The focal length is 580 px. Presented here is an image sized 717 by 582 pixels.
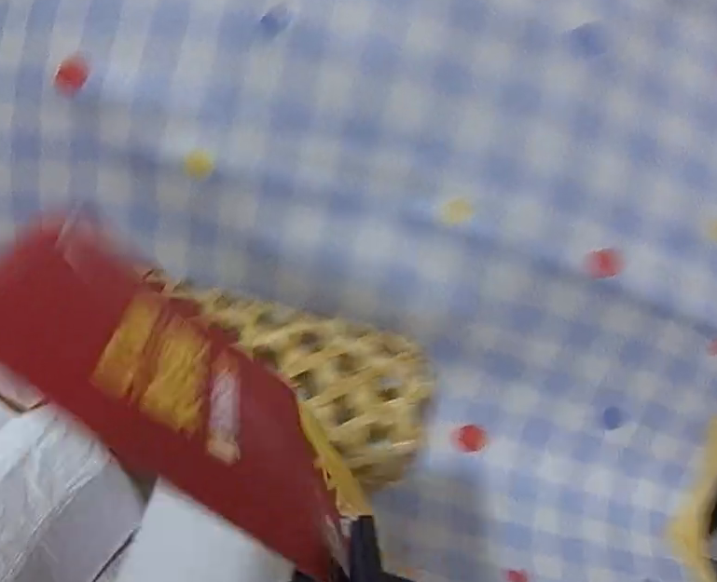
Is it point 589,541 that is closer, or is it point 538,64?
point 538,64

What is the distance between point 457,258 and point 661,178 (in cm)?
10.3

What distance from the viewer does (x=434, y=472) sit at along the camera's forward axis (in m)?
0.279

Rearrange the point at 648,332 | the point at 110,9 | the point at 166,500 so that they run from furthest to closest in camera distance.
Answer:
the point at 648,332, the point at 110,9, the point at 166,500

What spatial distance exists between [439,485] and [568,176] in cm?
16.1

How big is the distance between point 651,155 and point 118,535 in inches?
10.90

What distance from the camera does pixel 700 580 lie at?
24.2 centimetres

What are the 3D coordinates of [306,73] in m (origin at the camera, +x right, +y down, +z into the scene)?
(-0.020, -0.093, 0.230)

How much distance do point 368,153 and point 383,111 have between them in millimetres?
19

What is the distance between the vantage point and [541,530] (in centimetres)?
26.2

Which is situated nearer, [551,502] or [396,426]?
[396,426]

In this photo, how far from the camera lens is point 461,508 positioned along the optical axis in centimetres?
26.5

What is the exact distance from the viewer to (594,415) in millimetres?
276

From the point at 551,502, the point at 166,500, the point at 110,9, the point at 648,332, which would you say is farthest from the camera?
the point at 551,502

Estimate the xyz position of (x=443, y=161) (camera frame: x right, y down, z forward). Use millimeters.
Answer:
(36, -56, 240)

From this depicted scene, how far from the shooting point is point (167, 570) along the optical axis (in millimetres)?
156

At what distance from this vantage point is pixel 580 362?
0.870ft

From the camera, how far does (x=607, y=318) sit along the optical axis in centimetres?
25.4

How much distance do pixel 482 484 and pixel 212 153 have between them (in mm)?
206

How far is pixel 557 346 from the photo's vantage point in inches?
10.35

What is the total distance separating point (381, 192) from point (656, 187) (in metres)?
0.125

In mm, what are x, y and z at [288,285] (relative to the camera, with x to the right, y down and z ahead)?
(-31, -3, 260)

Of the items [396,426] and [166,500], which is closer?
[166,500]
